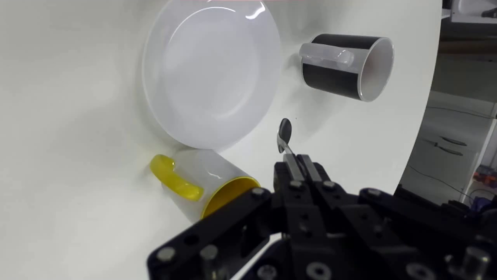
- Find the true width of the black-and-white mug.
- 8.5 centimetres
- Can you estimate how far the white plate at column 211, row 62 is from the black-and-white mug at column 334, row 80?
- 17.9 centimetres
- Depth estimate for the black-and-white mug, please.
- 37.7 centimetres
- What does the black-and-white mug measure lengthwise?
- 13.2 centimetres
